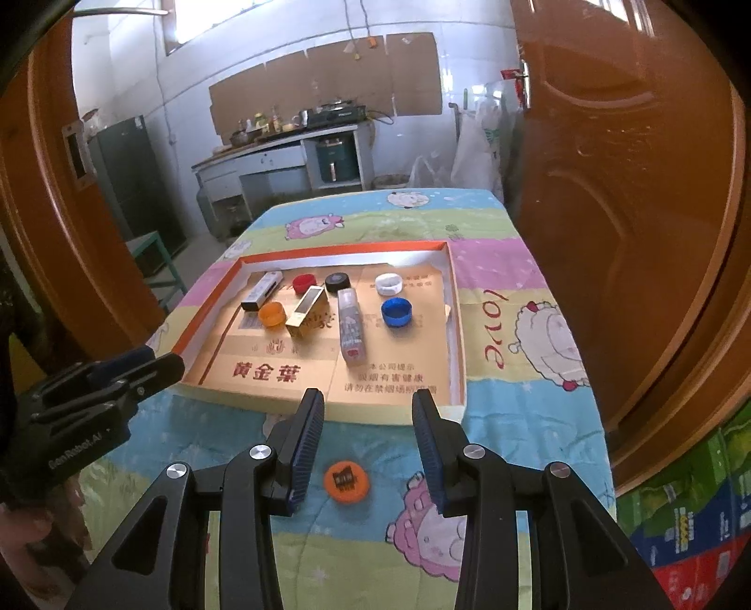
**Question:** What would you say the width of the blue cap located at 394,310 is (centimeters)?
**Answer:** approximately 3.0 centimeters

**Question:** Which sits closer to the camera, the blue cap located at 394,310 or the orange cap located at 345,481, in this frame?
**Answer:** the orange cap

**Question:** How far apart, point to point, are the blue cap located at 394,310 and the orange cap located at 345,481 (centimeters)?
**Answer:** approximately 17.2 centimeters

